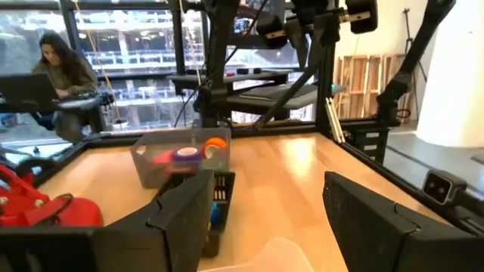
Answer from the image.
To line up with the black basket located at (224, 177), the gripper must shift left.
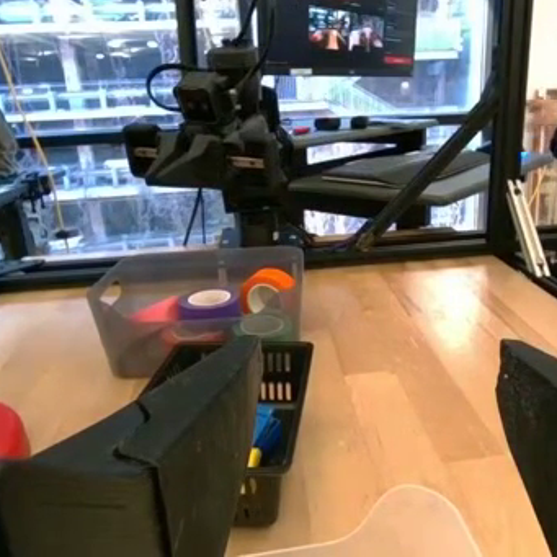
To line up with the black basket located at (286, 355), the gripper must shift left.
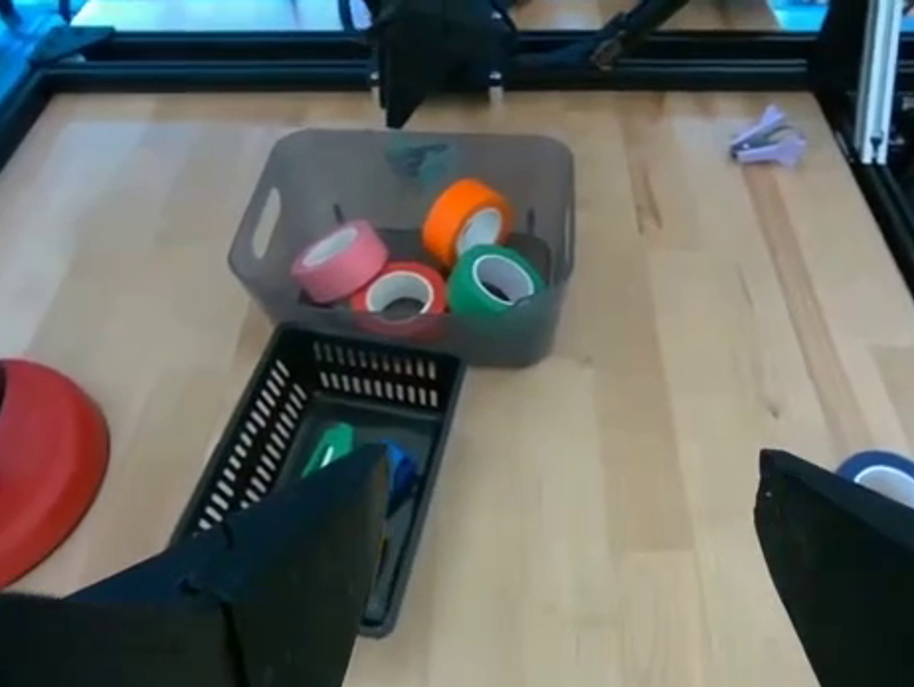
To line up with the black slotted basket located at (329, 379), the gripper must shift left.
